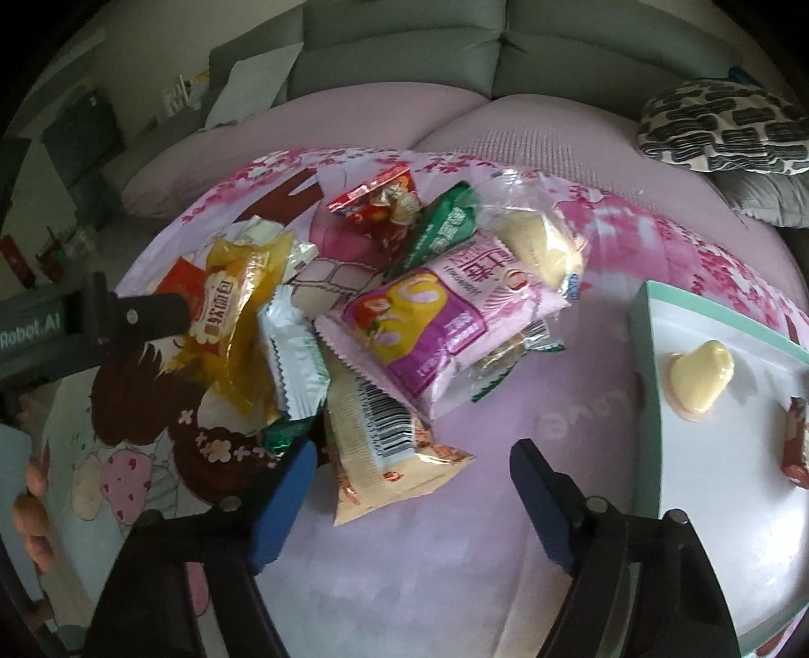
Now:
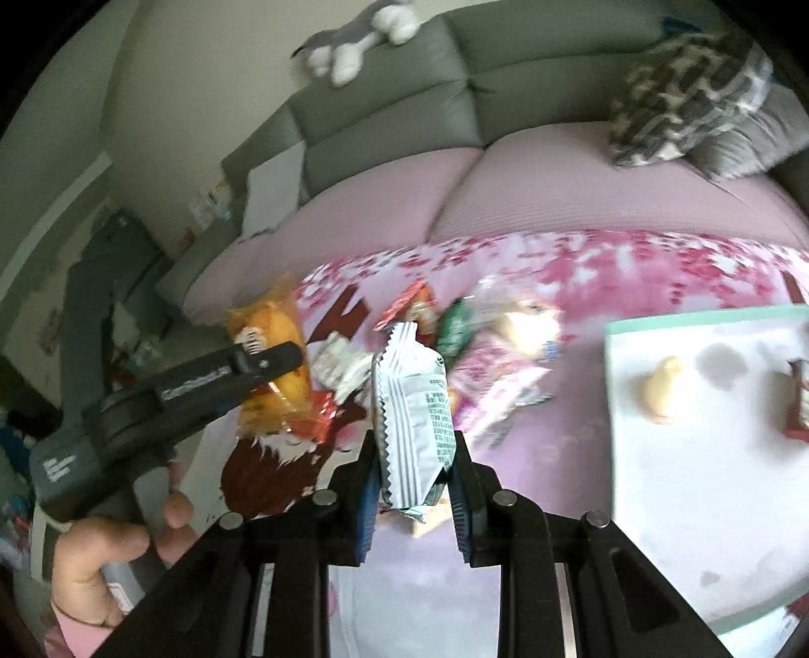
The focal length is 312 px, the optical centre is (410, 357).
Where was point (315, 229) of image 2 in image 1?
[283, 124]
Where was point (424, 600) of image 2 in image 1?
[343, 620]
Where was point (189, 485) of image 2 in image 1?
[65, 389]
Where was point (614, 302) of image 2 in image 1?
[634, 267]
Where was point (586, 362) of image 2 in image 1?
[603, 320]
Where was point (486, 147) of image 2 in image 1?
[494, 98]
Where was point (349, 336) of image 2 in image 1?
[285, 220]
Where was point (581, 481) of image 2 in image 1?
[593, 473]
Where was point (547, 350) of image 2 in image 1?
[569, 283]
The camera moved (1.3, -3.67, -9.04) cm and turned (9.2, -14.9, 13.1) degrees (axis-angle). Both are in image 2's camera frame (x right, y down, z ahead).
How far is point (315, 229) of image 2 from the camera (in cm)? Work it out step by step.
Match in image 1: (283, 124)
Lens distortion: too large to triangulate
Depth ≈ 77.4 cm
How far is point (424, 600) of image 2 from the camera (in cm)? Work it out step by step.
Match in image 1: (343, 620)
Lens distortion: too large to triangulate
Depth ≈ 17.4 cm
